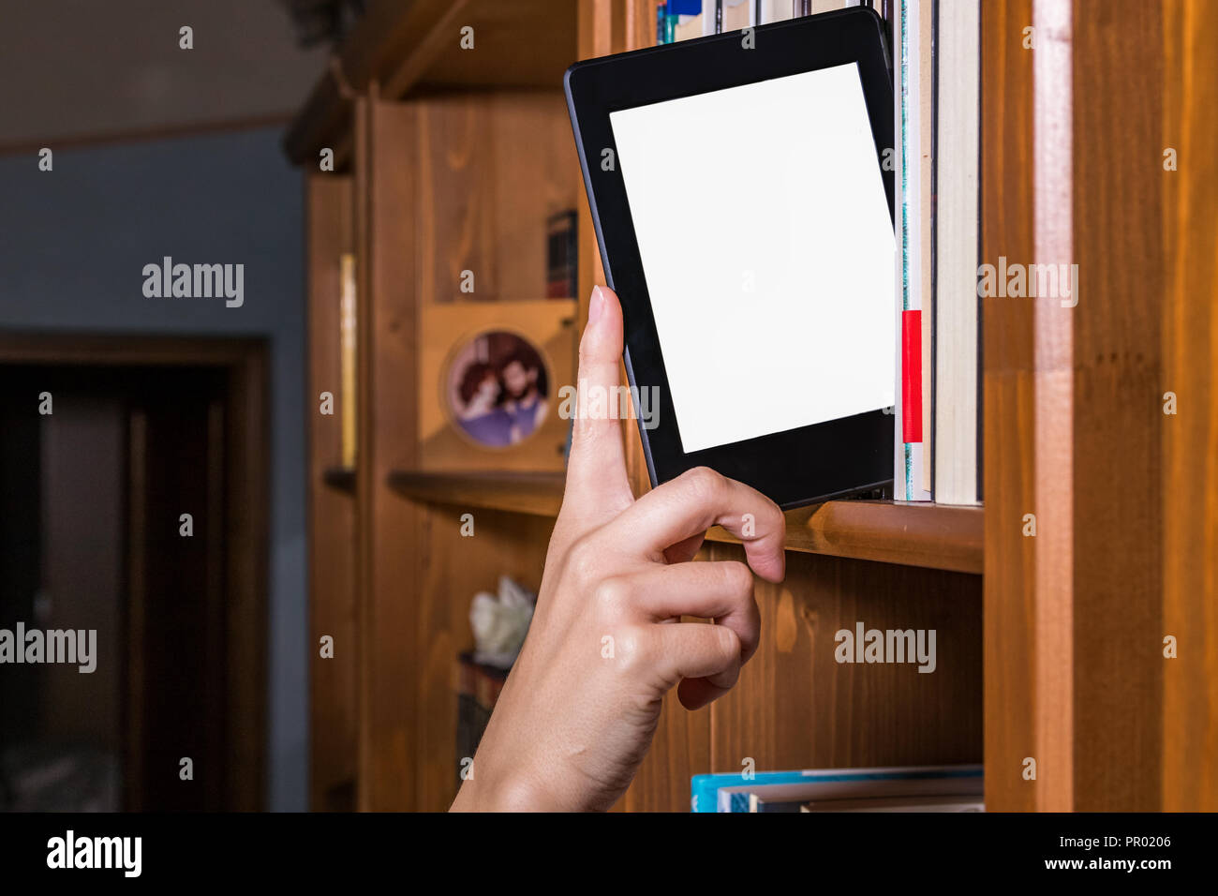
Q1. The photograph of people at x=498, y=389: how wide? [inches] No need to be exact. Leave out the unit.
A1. 3

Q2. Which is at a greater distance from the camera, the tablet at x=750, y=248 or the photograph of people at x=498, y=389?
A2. photograph of people

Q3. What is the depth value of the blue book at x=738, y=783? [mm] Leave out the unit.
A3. 689

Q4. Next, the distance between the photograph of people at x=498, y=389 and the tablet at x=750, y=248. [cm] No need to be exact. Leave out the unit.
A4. 61

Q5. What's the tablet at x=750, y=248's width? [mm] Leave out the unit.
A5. 106

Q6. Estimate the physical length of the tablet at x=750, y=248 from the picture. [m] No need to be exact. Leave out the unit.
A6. 0.17

